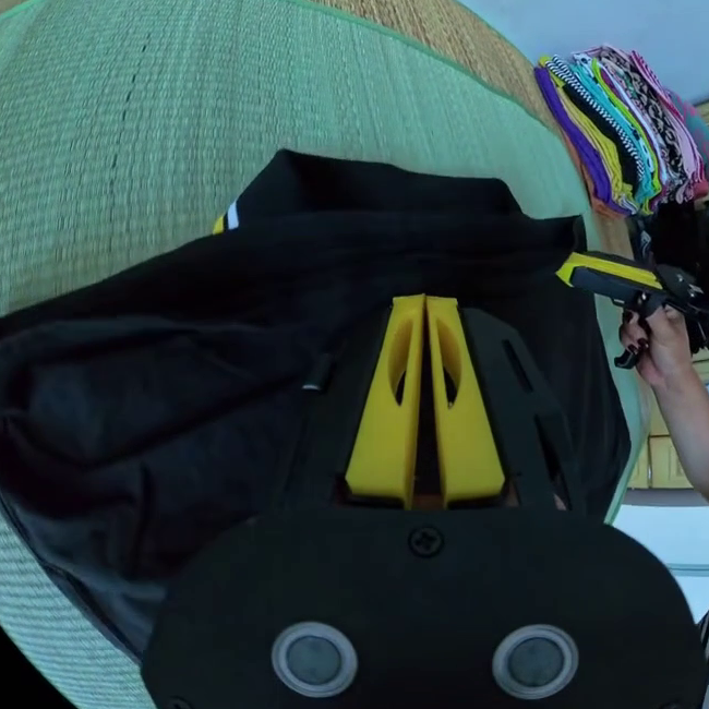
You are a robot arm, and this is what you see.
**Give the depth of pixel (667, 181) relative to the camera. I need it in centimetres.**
36.5

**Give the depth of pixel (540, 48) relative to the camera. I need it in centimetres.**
43.8

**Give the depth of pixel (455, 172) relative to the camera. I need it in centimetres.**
25.7

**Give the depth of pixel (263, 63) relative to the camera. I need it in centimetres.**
16.3

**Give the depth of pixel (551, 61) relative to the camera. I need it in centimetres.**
41.4

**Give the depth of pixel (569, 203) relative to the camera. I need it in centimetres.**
43.6

